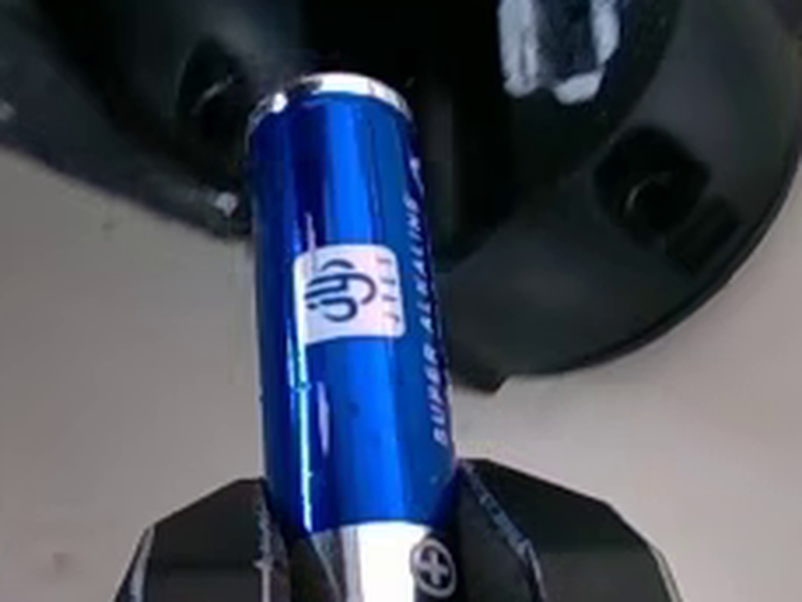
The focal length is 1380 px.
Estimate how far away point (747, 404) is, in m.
0.136
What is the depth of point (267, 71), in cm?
13.9
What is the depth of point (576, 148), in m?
0.134
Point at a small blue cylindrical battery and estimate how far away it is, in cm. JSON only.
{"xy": [351, 369], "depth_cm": 10.2}
